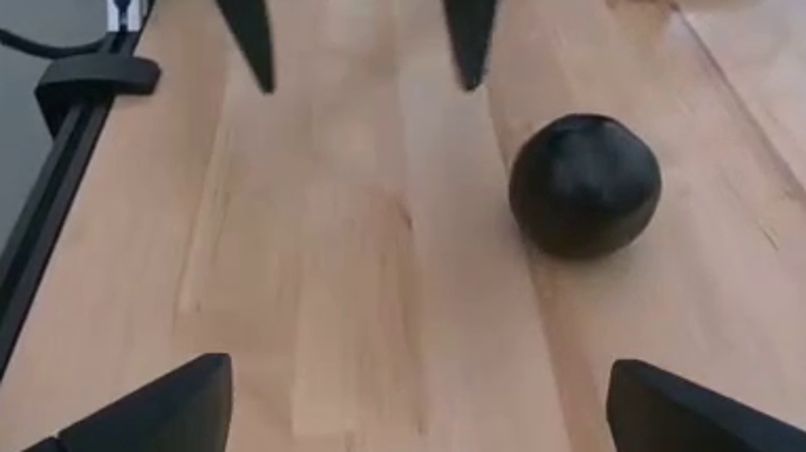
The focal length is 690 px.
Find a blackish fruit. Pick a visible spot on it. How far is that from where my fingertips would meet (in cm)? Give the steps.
Where the fingertips would meet: pixel (436, 382), depth ≈ 10.9 cm
Blackish fruit: pixel (588, 167), depth ≈ 25.4 cm
Ahead = object depth − fingertip depth = 25.4 − 10.9 = 14.5 cm
Right of the fingertips ≈ 7.1 cm
Down from the fingertips ≈ -5.5 cm
Straight-line distance = √(ahead² + right² + down²) = √(14.5² + 7.1² + (-5.5)²) = 17.1 cm
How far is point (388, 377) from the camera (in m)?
0.24
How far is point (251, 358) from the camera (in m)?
0.25
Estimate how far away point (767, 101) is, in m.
0.36
